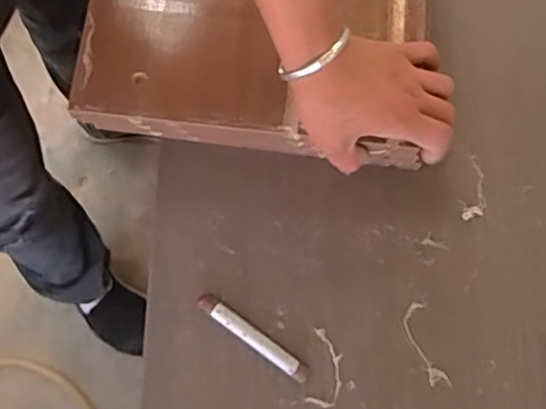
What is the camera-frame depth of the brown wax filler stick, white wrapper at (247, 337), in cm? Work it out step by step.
Opposite edges: (200, 298), (306, 379)
True size across the view ≈ 10.8 cm
Apparent size = sqrt((306 - 200)^2 + (379 - 298)^2) = 133 px
Focal length ≈ 650 px
Distance from the camera = focal length * true size / apparent size = 650 * 10.8 / 133 = 52.8 cm
